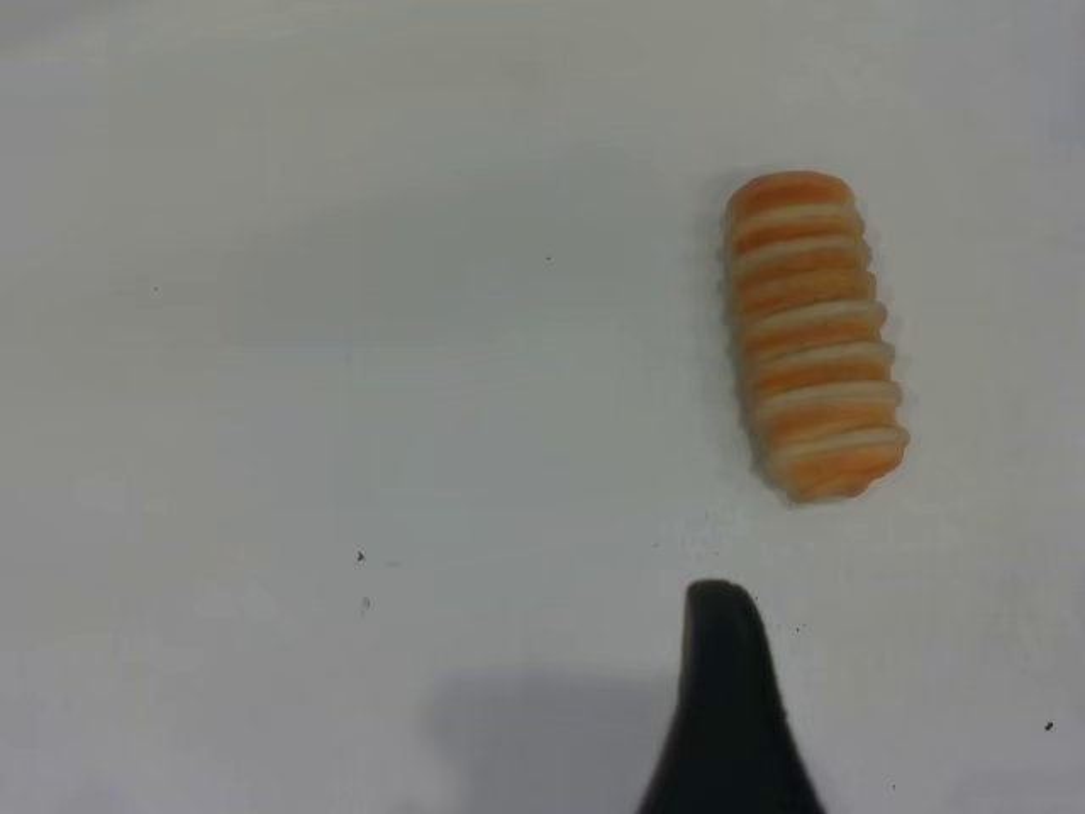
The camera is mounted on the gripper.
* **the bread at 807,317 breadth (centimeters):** 6.2
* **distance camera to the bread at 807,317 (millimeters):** 438
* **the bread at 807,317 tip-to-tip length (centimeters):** 14.3
